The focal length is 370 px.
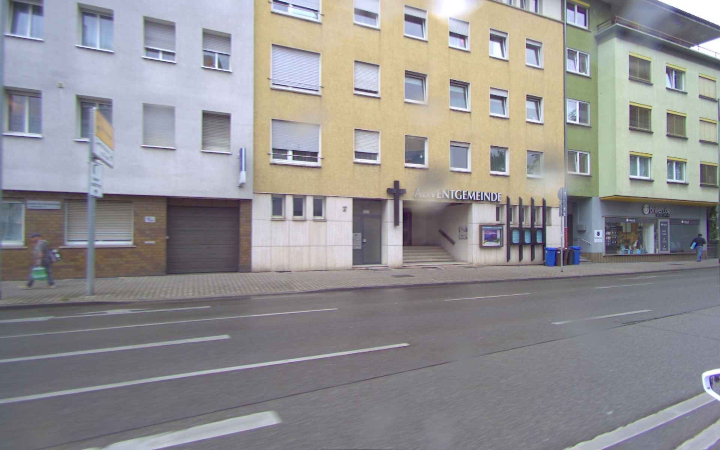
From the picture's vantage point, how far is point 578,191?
21.6 m

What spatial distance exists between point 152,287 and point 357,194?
8.98 meters

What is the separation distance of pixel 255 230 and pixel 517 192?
13648 mm

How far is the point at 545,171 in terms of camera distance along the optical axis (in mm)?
20482

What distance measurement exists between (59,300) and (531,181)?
2037cm

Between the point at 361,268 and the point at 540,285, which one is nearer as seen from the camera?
the point at 540,285

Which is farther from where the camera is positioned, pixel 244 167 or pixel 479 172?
pixel 479 172

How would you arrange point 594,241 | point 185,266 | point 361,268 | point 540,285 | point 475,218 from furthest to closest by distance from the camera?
1. point 594,241
2. point 475,218
3. point 361,268
4. point 185,266
5. point 540,285

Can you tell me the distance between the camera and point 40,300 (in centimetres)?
871

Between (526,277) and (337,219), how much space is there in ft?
25.9

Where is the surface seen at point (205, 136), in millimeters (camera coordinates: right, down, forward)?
(-5893, -3273, 13825)

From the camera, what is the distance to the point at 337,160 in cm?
1574

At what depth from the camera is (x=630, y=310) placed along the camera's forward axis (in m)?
7.12

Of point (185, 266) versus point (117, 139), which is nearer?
point (117, 139)

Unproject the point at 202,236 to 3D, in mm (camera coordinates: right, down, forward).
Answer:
(-6062, 313, 13990)

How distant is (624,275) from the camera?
14.6 meters

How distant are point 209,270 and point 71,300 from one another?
4.83 m

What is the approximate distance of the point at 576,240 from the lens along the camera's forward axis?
891 inches

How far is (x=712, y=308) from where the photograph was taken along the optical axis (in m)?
7.26

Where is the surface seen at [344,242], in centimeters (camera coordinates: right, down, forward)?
(-80, 63, 1585)

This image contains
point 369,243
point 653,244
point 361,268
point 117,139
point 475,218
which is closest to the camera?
point 117,139

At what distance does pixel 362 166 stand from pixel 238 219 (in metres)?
5.67

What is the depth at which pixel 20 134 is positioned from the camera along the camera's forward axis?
37.6 ft
